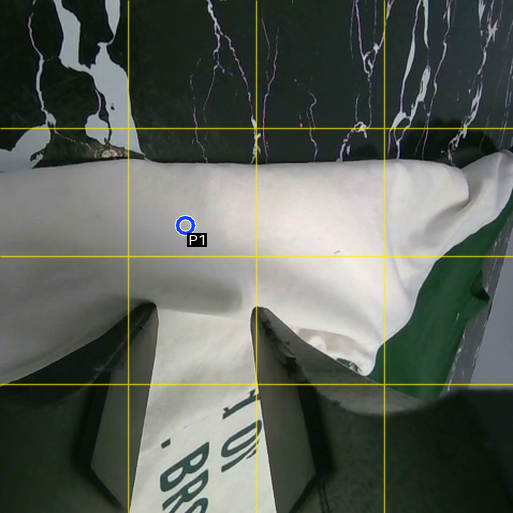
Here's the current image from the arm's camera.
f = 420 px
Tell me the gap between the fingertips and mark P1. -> It's 32 mm.
